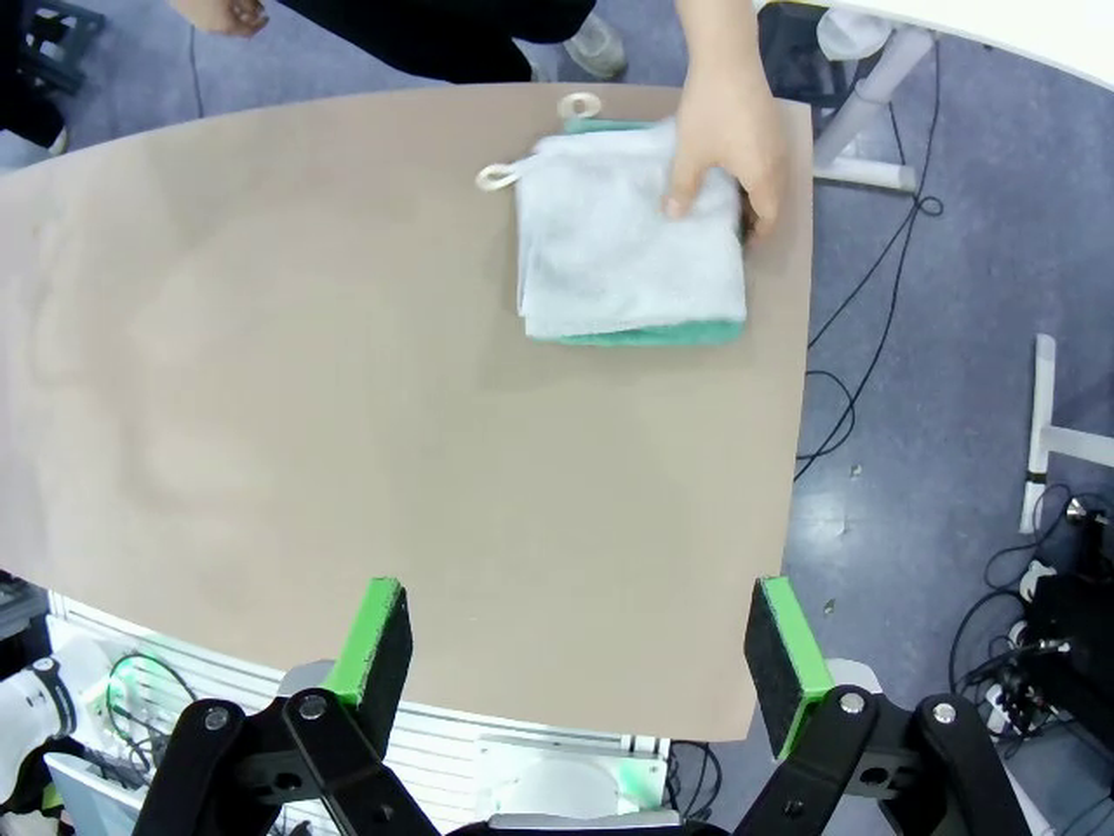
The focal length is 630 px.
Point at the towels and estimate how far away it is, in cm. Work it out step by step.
Location: (608, 262)
Endpoints: (518, 237), (739, 227)
Size in the image = sqrt((739 - 518)^2 + (237 - 227)^2) = 221 px
True size: about 17.2 cm
Depth = focal length * true size / size in the image = 630 * 17.2 / 221 = 49.0 cm
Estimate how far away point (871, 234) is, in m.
1.294
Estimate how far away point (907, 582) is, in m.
1.359
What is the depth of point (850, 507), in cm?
136.6
